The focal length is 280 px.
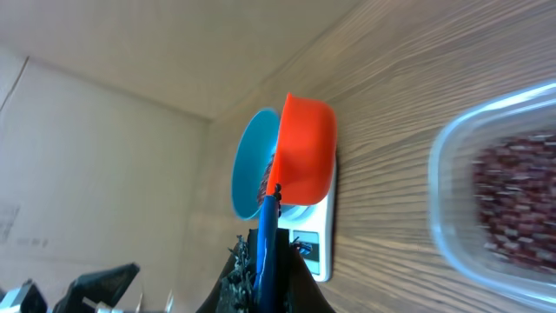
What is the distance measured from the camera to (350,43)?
1.515ft

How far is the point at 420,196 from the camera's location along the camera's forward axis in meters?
0.288

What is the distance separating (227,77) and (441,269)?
0.697 meters

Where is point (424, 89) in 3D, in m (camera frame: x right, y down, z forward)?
(0.168, -0.074, 0.317)

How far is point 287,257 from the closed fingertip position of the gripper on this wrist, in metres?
0.018

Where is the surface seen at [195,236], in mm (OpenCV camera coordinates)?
(-273, 276, 962)

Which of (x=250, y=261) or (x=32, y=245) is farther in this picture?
(x=32, y=245)

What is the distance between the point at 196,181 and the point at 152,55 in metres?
0.542

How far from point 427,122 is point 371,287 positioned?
191 millimetres

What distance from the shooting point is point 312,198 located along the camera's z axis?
15.0 centimetres

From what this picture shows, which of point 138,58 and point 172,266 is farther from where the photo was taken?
point 172,266

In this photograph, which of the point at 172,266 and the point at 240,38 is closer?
the point at 240,38

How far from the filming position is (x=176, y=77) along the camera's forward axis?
851 millimetres

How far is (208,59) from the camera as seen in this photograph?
72.2 cm

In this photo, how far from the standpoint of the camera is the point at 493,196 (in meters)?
0.200

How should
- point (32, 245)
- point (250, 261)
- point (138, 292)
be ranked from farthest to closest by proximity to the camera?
point (138, 292)
point (32, 245)
point (250, 261)

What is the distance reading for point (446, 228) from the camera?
0.624 ft

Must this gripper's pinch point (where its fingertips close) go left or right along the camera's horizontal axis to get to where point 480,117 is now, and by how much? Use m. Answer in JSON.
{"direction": "right", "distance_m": 0.137}

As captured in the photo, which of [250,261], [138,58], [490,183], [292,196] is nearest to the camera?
[250,261]

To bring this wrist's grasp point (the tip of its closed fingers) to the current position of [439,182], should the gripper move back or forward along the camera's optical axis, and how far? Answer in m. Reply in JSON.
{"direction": "forward", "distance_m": 0.106}

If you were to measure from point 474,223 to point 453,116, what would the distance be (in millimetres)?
123

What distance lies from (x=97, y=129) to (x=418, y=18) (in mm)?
1039

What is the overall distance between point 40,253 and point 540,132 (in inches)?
48.28

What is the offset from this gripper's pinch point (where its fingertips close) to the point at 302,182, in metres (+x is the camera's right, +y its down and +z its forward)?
(0.014, -0.021, 0.048)

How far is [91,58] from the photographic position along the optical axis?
0.819 meters

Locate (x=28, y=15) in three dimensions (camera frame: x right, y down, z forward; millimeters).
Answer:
(-585, -330, 662)

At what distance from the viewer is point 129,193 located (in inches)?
40.89
